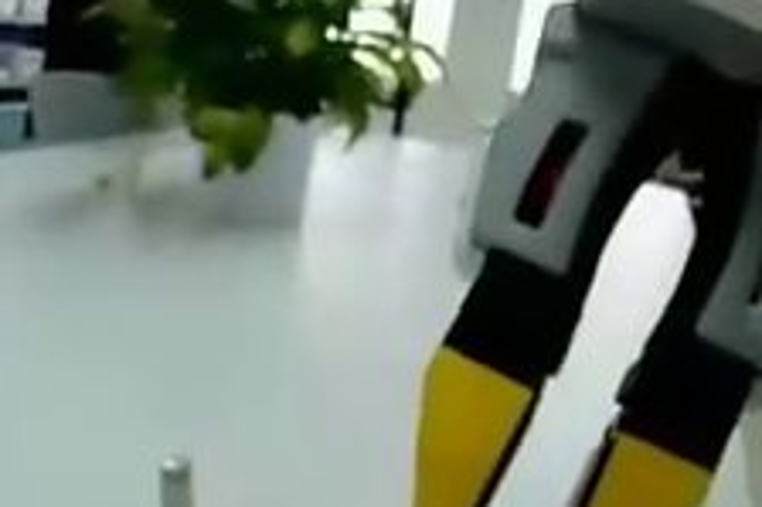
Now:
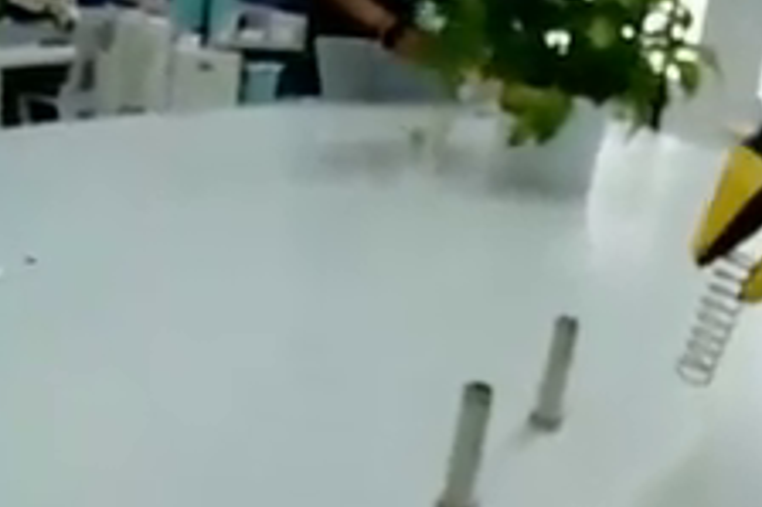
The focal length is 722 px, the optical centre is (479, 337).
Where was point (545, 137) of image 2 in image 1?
[244, 165]
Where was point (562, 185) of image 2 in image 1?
[270, 215]
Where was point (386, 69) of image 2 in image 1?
[99, 102]
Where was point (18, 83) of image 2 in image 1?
out of view
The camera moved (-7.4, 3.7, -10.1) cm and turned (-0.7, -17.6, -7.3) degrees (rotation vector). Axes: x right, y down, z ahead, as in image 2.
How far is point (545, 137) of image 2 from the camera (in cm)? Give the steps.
Match in image 1: (244, 165)
Lens distortion: too large to triangulate
Depth: about 86.8 cm
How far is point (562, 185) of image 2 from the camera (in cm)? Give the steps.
Match in image 1: (270, 215)
Lens distortion: too large to triangulate
Depth: about 91.1 cm
